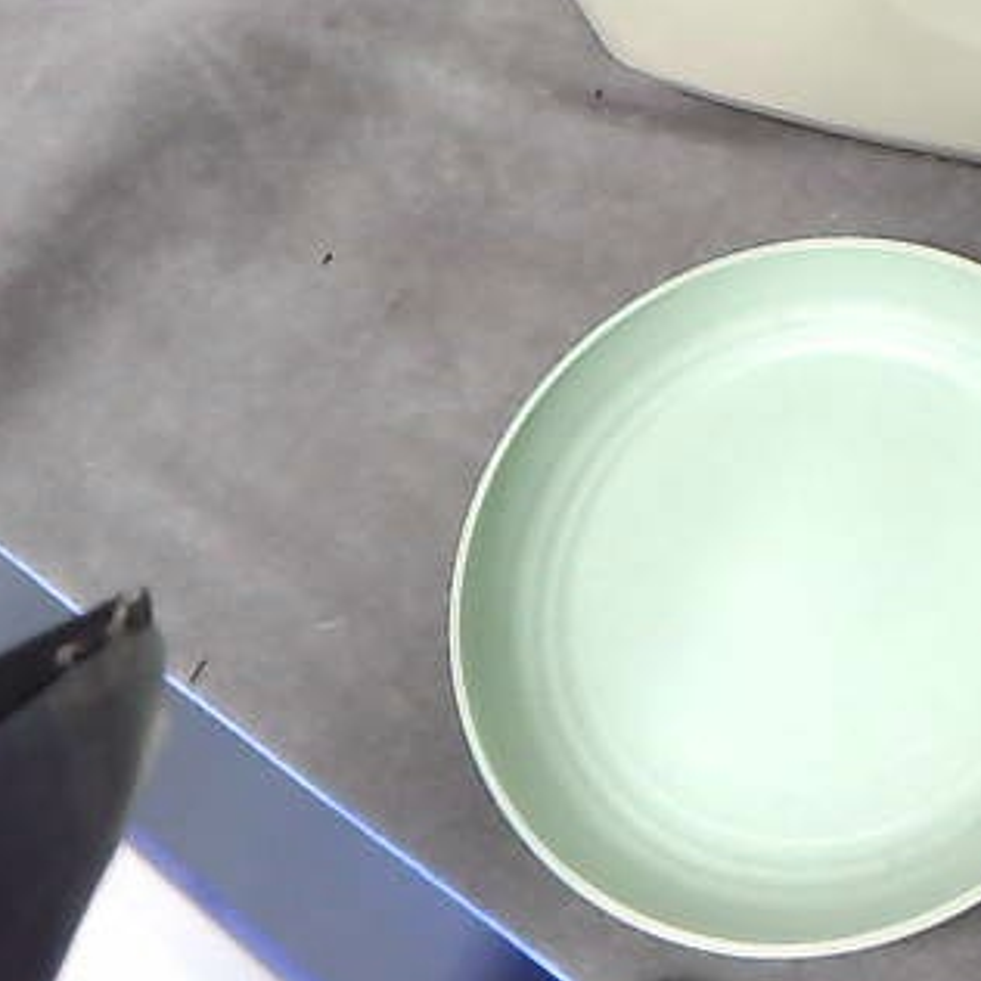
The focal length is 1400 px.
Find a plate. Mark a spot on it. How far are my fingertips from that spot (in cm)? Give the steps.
Where the fingertips would meet: pixel (656, 628), depth ≈ 13.4 cm
Plate: pixel (818, 585), depth ≈ 39.1 cm
Ahead = object depth - fingertip depth = 39.1 - 13.4 = 25.7 cm
Right of the fingertips ≈ 4.5 cm
Down from the fingertips ≈ 3.8 cm
Distance = √(ahead² + right² + down²) = √(25.7² + 4.5² + 3.8²) = 26.4 cm
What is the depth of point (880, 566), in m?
0.389
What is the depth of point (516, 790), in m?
0.379
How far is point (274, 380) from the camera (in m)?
0.510
